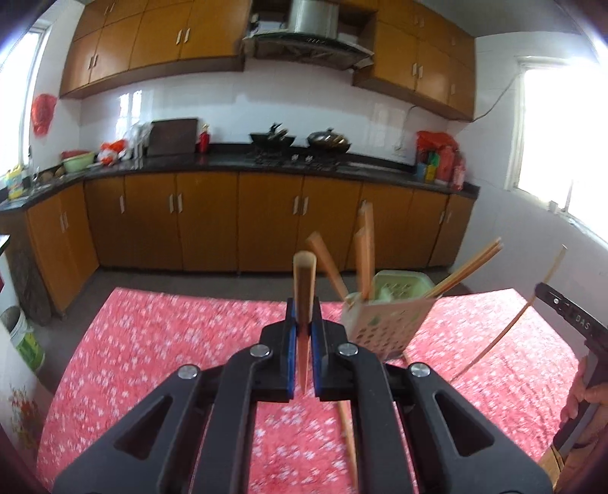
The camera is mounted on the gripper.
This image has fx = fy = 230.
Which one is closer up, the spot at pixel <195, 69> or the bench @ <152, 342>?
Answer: the bench @ <152, 342>
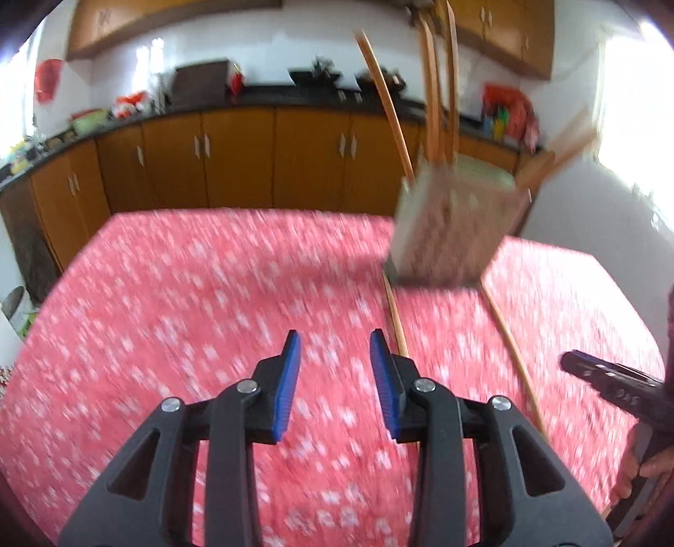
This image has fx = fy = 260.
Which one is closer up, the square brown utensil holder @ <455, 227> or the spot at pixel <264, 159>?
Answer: the square brown utensil holder @ <455, 227>
